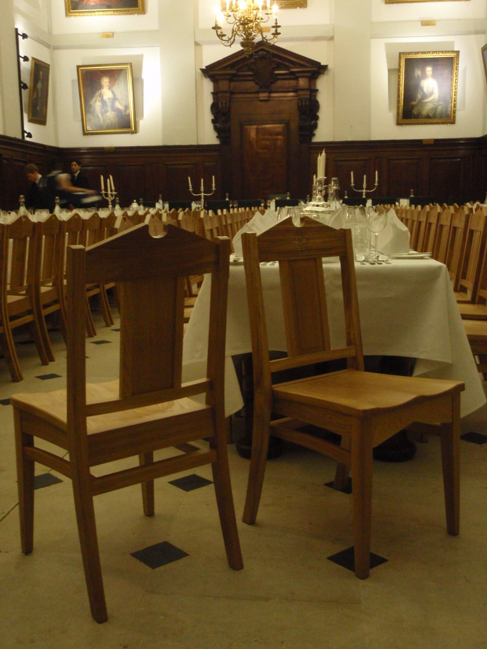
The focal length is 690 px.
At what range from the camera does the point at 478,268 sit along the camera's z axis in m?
3.49

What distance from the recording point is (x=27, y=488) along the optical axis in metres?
2.00

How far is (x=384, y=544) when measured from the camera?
2105mm

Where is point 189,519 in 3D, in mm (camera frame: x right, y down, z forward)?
(-180, 648, 2285)

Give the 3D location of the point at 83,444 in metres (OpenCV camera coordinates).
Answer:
(-0.39, 0.29, 1.67)

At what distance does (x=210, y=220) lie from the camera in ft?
14.9

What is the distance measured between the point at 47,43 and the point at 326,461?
12.0 meters

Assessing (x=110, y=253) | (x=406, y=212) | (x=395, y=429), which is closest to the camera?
(x=110, y=253)

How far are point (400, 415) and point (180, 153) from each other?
38.8 ft

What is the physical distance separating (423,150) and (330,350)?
1155cm

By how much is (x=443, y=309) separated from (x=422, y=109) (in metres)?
11.2

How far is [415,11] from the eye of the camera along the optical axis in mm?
12586

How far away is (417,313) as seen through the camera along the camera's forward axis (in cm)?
270

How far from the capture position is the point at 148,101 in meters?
13.0

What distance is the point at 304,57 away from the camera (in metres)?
12.5

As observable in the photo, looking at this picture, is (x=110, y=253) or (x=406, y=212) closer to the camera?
(x=110, y=253)

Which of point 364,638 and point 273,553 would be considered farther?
point 273,553

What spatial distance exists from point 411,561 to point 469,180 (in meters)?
12.2

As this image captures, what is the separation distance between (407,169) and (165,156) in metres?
4.61

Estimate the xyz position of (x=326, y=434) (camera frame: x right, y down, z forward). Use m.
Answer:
(0.36, 0.47, 2.95)

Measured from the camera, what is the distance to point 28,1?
11.8m

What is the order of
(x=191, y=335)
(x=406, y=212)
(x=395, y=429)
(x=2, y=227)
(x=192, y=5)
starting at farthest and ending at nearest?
(x=192, y=5)
(x=406, y=212)
(x=2, y=227)
(x=191, y=335)
(x=395, y=429)
